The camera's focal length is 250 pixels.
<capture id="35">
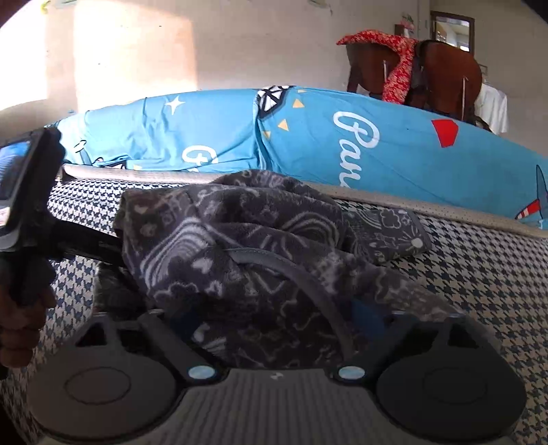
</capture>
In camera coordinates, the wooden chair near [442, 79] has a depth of 76.1 centimeters.
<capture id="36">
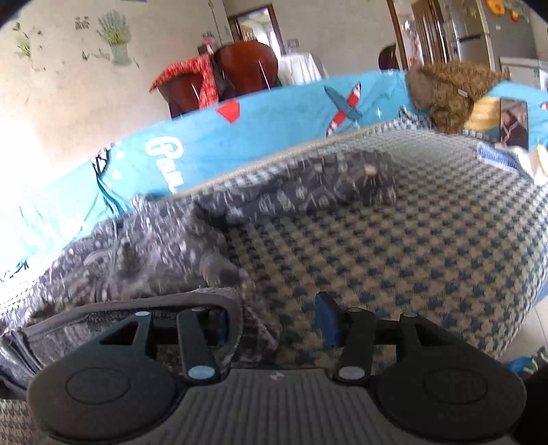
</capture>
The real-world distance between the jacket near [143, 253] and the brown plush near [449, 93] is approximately 72.9 centimeters.
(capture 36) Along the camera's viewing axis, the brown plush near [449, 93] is 43.4 centimeters out.
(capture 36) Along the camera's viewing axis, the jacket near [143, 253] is 35.6 centimeters out.
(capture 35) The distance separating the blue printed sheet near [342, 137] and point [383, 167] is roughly 8.7 centimeters.
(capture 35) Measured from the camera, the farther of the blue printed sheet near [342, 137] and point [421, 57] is point [421, 57].
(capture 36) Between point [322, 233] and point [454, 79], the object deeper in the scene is point [454, 79].
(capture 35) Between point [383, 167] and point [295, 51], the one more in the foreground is point [383, 167].
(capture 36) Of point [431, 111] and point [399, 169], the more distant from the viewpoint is point [431, 111].
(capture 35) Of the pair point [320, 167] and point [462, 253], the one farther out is point [320, 167].
